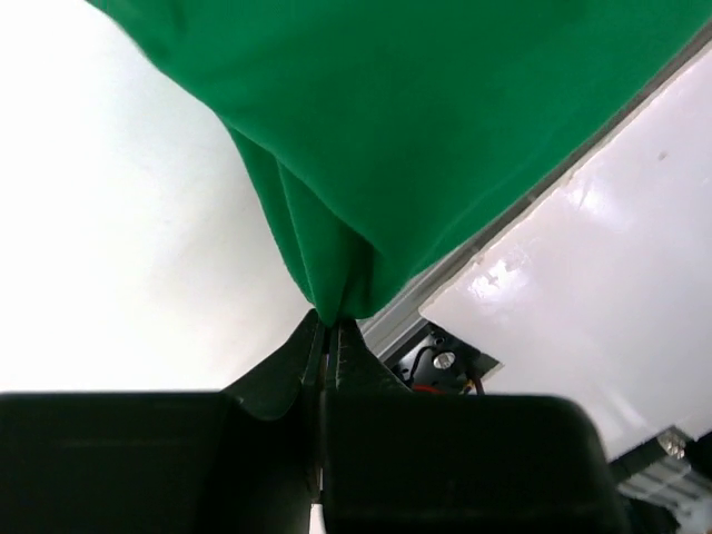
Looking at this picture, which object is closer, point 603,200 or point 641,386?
point 603,200

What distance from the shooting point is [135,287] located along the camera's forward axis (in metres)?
0.275

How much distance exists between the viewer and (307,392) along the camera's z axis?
7.9 cm

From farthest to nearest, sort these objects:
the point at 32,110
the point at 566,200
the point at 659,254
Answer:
the point at 659,254, the point at 566,200, the point at 32,110

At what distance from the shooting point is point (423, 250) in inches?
5.49

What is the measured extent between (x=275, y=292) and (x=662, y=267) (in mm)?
326

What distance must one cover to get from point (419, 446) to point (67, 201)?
0.850 feet

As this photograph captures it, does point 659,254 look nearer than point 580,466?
No

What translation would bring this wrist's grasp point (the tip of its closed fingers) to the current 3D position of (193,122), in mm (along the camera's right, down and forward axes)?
(-74, -93, 73)

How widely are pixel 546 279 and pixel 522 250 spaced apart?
4.4 cm

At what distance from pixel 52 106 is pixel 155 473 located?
0.766 feet

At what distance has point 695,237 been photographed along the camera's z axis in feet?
1.165

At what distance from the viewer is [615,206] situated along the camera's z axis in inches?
12.35

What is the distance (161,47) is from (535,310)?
0.326m

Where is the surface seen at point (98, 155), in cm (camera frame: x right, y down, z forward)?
(-12.8, -5.9, 22.2)

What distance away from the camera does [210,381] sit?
341mm

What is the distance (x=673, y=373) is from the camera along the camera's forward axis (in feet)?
1.617

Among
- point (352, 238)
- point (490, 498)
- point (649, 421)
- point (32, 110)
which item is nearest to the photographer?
point (490, 498)

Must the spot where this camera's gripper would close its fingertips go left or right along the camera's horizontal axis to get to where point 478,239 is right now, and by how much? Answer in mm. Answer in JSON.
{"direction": "right", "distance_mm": 99}

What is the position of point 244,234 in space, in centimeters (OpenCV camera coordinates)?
(-6.4, -2.3, 26.9)

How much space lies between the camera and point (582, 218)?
0.313m

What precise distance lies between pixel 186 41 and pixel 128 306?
0.568ft

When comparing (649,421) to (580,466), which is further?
(649,421)

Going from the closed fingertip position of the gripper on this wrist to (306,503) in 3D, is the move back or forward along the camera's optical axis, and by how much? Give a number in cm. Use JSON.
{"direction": "back", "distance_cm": 7.5}

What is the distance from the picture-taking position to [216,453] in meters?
0.037

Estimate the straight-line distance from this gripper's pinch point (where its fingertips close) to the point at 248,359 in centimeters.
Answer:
20.7

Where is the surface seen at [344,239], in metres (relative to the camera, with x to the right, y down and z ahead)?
(-0.001, -0.010, 0.135)
